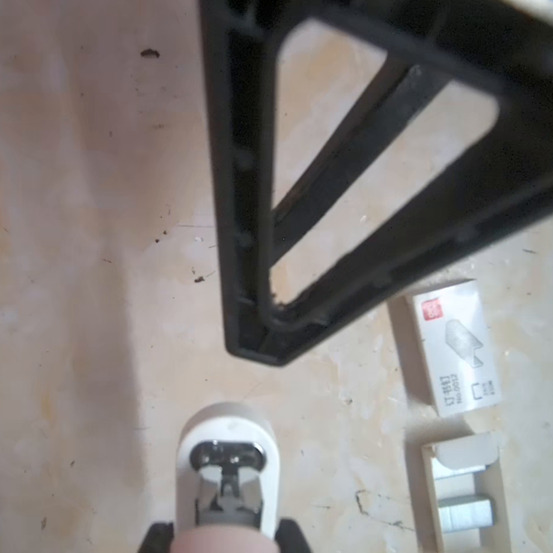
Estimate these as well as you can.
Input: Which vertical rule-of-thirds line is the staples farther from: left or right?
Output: left
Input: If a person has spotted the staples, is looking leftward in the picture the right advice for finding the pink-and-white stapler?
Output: yes
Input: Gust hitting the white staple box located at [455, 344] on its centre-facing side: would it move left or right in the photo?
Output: right
